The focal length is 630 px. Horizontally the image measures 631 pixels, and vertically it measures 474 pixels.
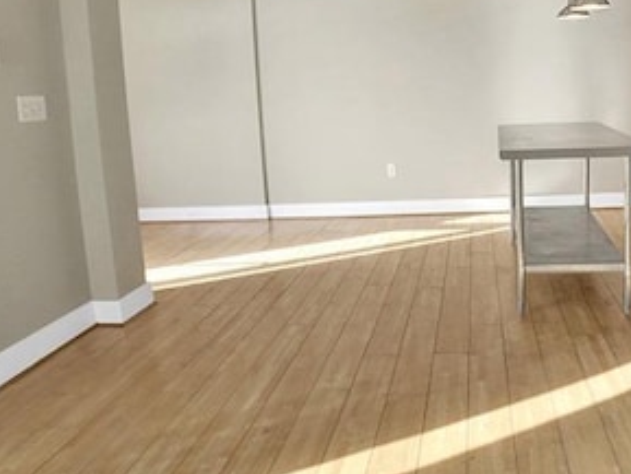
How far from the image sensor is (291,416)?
2.53m

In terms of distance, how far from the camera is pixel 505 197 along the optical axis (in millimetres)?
5724

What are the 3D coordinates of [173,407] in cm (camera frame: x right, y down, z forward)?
(-51, 64, 272)

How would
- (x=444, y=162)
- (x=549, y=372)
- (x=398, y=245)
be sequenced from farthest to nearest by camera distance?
(x=444, y=162), (x=398, y=245), (x=549, y=372)

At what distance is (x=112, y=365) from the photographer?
10.5ft

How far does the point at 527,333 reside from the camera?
2996 millimetres

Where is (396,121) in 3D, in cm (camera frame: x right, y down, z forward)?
(76, -108, 579)

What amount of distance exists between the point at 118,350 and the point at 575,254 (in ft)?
7.66

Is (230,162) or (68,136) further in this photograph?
(230,162)

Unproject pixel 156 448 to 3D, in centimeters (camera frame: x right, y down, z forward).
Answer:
(-51, 70, 242)

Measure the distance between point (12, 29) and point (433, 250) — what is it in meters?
2.89

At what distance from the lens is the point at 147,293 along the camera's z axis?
4.00 metres

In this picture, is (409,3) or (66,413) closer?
(66,413)

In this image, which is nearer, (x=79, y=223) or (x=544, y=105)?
(x=79, y=223)

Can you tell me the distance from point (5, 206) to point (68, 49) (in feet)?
2.88

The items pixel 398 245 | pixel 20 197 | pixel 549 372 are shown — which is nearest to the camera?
pixel 549 372

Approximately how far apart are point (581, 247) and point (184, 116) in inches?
162

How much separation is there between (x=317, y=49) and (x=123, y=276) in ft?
9.81

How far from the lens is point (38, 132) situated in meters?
3.33

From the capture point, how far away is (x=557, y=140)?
3.05 m

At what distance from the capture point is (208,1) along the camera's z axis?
5.92 m

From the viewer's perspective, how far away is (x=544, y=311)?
325 cm

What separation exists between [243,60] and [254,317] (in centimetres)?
310
